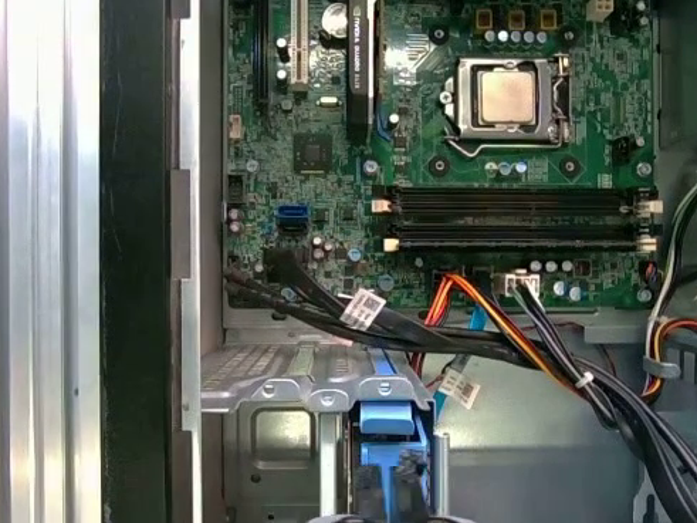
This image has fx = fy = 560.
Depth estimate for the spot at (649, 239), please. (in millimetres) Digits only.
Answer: 304
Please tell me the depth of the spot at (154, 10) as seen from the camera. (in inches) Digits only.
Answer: 6
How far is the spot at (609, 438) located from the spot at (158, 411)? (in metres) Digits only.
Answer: 0.28
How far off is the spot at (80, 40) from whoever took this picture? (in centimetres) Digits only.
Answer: 33
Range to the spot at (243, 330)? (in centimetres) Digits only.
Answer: 32
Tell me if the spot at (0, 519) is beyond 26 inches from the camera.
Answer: no
